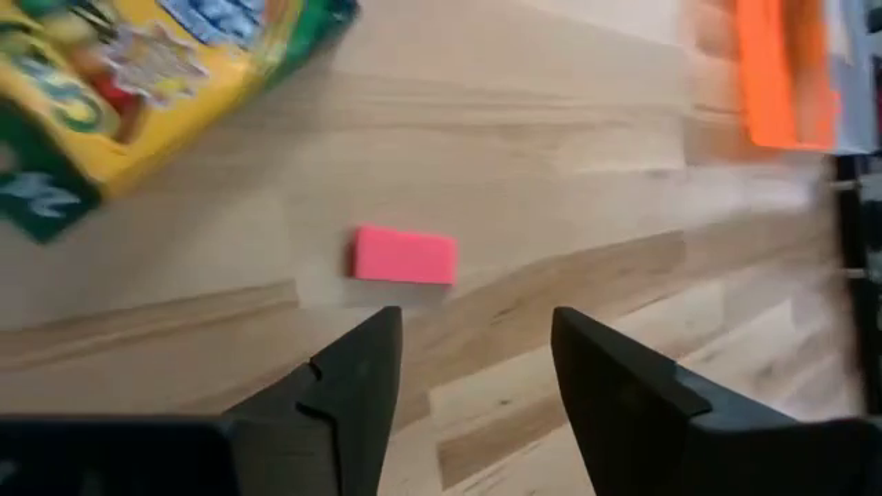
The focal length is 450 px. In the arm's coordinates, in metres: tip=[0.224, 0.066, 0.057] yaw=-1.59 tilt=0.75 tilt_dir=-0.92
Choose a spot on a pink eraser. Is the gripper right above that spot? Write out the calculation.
Pink eraser: at (403, 256)
Going straight down, the gripper lands at: (342, 315)
Gap right in the image ≈ 0.026 m
Gap up in the image ≈ 0.023 m
Image right, in the arm's axes = (cos(yaw), sin(yaw)) = (cos(-1.59), sin(-1.59)) = (-0.019, -1.000)
Image up, in the arm's axes = (-sin(yaw), cos(yaw)) = (1.000, -0.019)
Move = gap right · image right + gap up · image up = 0.026 · (-0.019, -1.000) + 0.023 · (1.000, -0.019) = (0.023, -0.026) m
New position = tip + move = (0.224, 0.066) + (0.023, -0.026) = (0.247, 0.040) m
Length of the move = √(0.023² + (-0.026)²) = 0.035 m
Lined up (within 0.02 m)? 0.035 ≥ 0.02, so no
